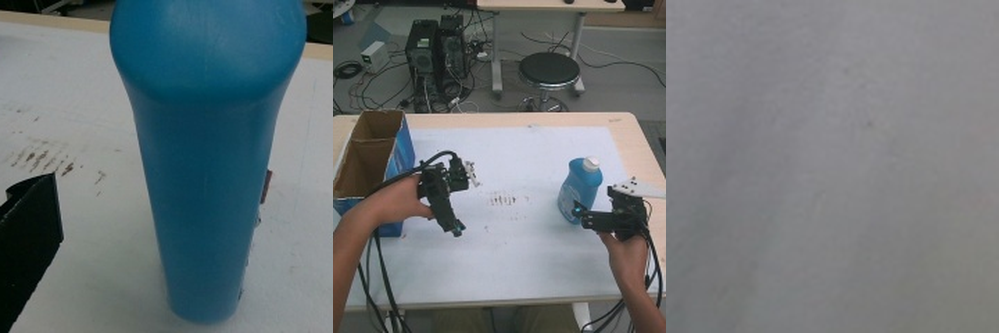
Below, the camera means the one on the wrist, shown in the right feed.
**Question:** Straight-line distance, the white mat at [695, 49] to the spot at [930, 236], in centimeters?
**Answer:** 10.5 centimeters

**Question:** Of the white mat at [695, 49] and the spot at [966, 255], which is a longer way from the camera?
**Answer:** The spot at [966, 255] is further away.

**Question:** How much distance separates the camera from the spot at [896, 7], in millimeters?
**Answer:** The depth is 211 millimeters.

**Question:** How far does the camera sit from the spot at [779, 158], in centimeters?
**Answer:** About 21.1 centimeters from the camera.

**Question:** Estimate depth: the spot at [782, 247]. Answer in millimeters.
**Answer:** Depth: 217 millimeters.

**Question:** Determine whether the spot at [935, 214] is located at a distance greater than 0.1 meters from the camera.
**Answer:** yes

